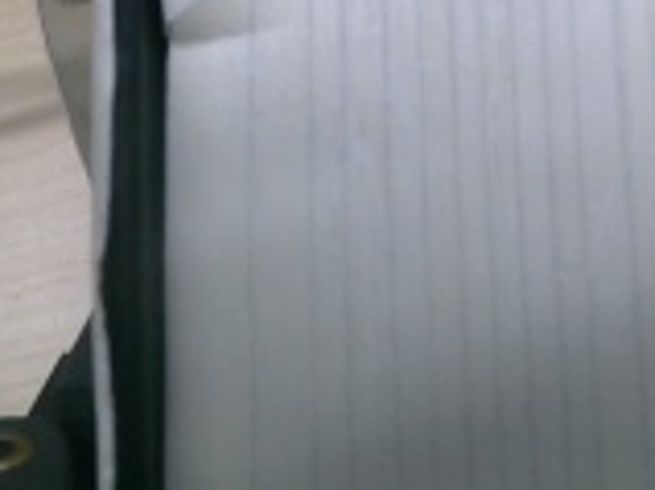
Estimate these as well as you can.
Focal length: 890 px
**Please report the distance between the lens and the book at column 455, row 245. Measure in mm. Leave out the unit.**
69

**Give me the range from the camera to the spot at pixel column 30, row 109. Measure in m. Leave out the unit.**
0.260

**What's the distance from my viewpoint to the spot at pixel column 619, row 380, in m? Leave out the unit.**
0.068

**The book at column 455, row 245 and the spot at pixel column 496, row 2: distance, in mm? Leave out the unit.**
19

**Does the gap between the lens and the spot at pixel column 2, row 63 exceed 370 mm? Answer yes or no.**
No.

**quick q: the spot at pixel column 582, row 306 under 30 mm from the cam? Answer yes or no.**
No.

